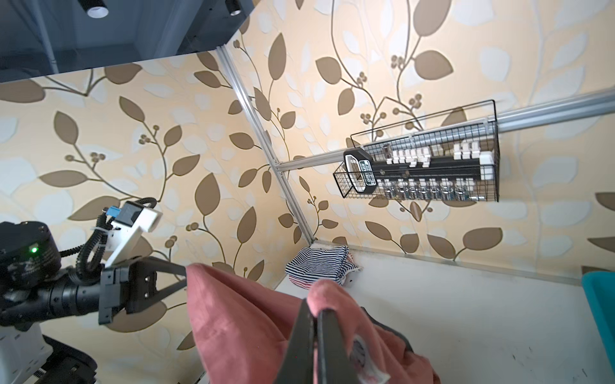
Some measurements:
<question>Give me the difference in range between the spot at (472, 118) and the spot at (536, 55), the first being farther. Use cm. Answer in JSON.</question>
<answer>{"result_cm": 10.1}</answer>
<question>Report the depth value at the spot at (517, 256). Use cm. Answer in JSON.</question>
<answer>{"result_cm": 59.8}</answer>
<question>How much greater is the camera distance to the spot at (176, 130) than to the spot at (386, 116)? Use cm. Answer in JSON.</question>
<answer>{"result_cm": 15.4}</answer>
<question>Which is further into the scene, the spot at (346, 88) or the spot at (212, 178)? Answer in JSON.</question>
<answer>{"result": "spot at (212, 178)"}</answer>
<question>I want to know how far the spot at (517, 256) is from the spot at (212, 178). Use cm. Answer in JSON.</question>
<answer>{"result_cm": 103.3}</answer>
